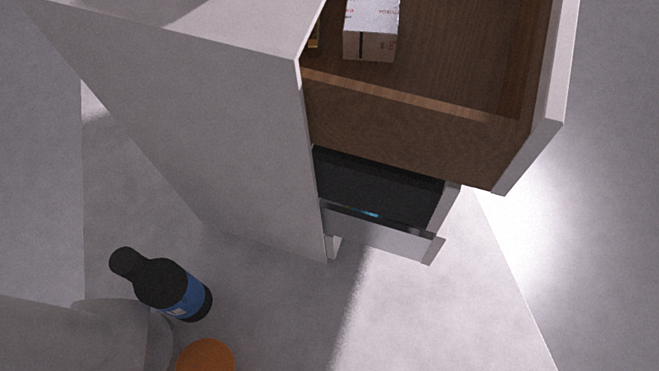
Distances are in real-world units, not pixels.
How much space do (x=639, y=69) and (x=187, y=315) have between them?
206.6 cm

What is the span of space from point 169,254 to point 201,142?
339 millimetres

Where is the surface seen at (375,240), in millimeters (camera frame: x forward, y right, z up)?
(541, 57, -69)

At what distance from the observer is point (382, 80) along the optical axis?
1.301 ft

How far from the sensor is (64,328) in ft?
1.478

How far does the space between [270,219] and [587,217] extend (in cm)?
141.4

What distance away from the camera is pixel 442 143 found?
0.310 m

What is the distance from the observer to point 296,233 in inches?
23.15

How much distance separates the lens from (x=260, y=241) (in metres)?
0.695

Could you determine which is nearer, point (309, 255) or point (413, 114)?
point (413, 114)

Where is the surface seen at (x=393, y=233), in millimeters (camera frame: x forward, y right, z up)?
(497, 74, -55)

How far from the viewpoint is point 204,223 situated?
27.99 inches

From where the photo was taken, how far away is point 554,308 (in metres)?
1.426

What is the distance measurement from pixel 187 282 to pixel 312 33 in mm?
350

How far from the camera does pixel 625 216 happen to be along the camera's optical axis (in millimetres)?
1555

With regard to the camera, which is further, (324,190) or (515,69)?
(324,190)
